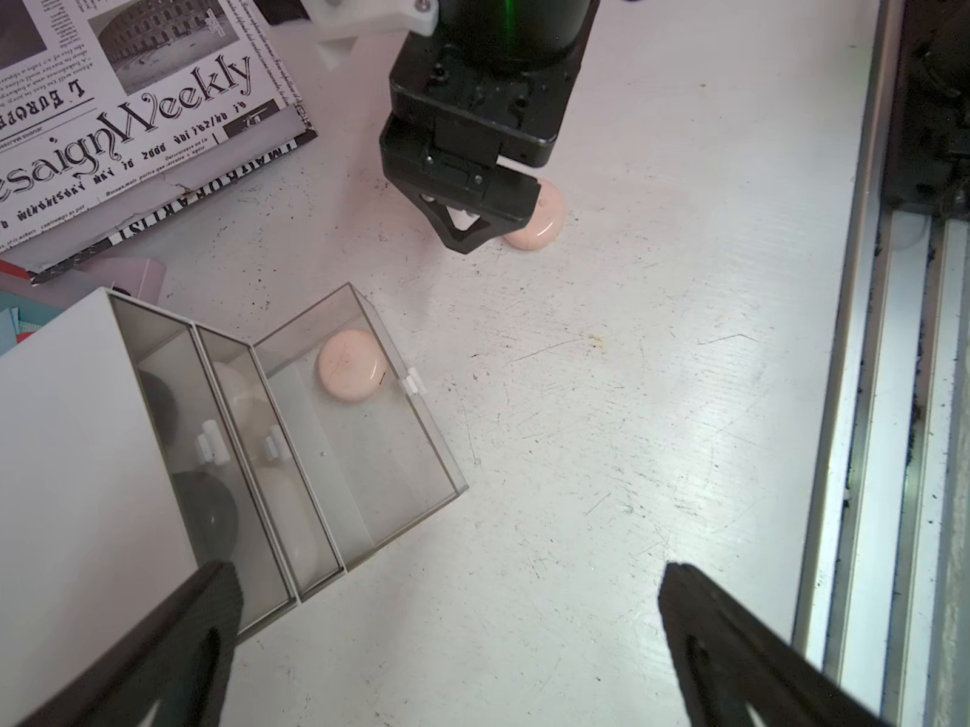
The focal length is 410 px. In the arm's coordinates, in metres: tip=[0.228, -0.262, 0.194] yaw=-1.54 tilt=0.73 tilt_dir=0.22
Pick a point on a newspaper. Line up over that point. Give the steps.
Newspaper: at (60, 99)
Going straight down, the gripper lands at: (512, 506)
Error right in the picture ≈ -0.325 m
Error up in the picture ≈ 0.275 m
Picture right, in the arm's axes = (cos(yaw), sin(yaw)) = (cos(-1.54), sin(-1.54)) = (0.031, -1.000)
Picture up, in the arm's axes = (-sin(yaw), cos(yaw)) = (1.000, 0.031)
Move = error right × picture right + error up × picture up = -0.325 × (0.031, -1.000) + 0.275 × (1.000, 0.031) = (0.265, 0.334) m
New position = tip + move = (0.228, -0.262) + (0.265, 0.334) = (0.493, 0.072) m
Distance to move = √(0.265² + 0.334²) = 0.426 m
Lined up to begin with (within 0.02 m)? 0.426 ≥ 0.02, so no
